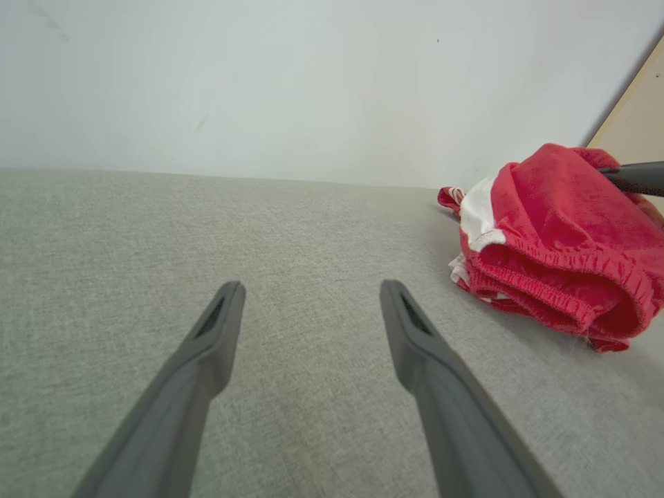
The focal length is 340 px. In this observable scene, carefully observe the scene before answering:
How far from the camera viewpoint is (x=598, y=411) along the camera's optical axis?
195 millimetres

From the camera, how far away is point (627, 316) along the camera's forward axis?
0.692 ft

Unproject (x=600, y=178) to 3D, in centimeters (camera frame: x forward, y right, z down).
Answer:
(23.1, 17.6, -4.7)

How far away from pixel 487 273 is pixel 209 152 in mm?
380

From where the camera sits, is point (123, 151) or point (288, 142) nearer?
point (123, 151)

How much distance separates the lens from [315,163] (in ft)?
1.886

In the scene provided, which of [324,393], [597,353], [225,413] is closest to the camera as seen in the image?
[225,413]

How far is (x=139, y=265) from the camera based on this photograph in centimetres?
15.4

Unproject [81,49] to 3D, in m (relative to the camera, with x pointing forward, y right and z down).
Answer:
(0.304, -0.250, -0.200)

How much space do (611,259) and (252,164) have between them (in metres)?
0.432

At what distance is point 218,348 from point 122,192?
18.5 centimetres

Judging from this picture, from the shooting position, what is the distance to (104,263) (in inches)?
5.80

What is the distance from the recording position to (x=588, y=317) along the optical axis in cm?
20.4

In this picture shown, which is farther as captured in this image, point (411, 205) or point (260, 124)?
point (260, 124)

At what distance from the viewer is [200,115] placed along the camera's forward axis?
414mm

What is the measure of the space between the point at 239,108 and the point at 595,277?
1.362 feet

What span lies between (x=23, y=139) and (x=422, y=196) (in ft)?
1.481

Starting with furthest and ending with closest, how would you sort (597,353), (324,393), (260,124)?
(260,124), (597,353), (324,393)

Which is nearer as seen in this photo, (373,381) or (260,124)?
(373,381)

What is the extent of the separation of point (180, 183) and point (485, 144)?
0.796 metres

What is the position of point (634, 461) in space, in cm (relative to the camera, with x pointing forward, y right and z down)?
(17.6, 15.1, 10.7)

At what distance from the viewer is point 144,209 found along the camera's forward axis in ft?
0.650

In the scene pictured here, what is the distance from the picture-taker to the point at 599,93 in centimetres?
99.1
